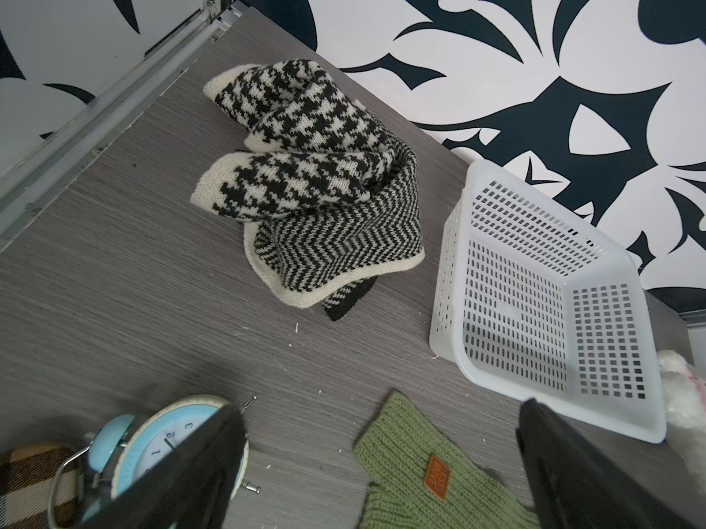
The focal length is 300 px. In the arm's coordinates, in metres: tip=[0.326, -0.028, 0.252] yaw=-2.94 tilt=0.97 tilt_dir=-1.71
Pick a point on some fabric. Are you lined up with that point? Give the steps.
Fabric: at (321, 190)
Spot straight below the gripper: (269, 407)
Offset right in the picture ≈ 0.003 m
Offset up in the picture ≈ 0.158 m
Picture right, in the arm's axes = (cos(yaw), sin(yaw)) = (cos(-2.94), sin(-2.94)) = (-0.980, -0.200)
Picture up, in the arm's axes = (-sin(yaw), cos(yaw)) = (0.200, -0.980)
Move = offset right × picture right + offset up × picture up = 0.003 × (-0.980, -0.200) + 0.158 × (0.200, -0.980) = (0.029, -0.155) m
New position = tip + move = (0.326, -0.028) + (0.029, -0.155) = (0.355, -0.183) m
Length of the move = √(0.029² + (-0.155)²) = 0.158 m
Lined up (within 0.02 m)? 0.158 ≥ 0.02, so no
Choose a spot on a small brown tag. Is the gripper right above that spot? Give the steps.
Small brown tag: at (436, 480)
Spot straight below the gripper: (269, 407)
Offset right in the picture ≈ 0.191 m
Offset up in the picture ≈ -0.072 m
Picture right, in the arm's axes = (cos(yaw), sin(yaw)) = (cos(-2.94), sin(-2.94)) = (-0.980, -0.200)
Picture up, in the arm's axes = (-sin(yaw), cos(yaw)) = (0.200, -0.980)
Move = offset right × picture right + offset up × picture up = 0.191 × (-0.980, -0.200) + (-0.072) × (0.200, -0.980) = (-0.202, 0.032) m
New position = tip + move = (0.326, -0.028) + (-0.202, 0.032) = (0.124, 0.004) m
Length of the move = √((-0.202)² + 0.032²) = 0.205 m
Lined up (within 0.02 m)? 0.205 ≥ 0.02, so no
